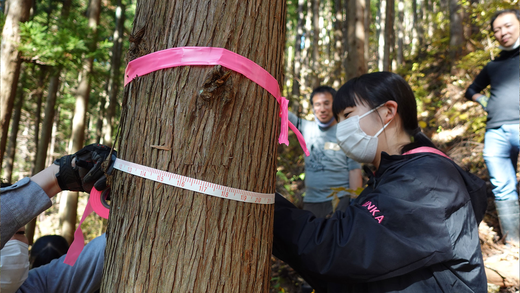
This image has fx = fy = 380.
need width of the knot on tree trunk at pixel <217, 85>
[centimetres] Roughly is fine. Answer: It's about 4 centimetres across.
Judging by the image, how wide do you think the white face mask at pixel <357, 139> is, in centimetres? Roughly is fine. Answer: My estimate is 16 centimetres.
In this image, which is closer: the knot on tree trunk at pixel <217, 85> or the black work glove at pixel <84, 169>? Answer: The knot on tree trunk is nearer.
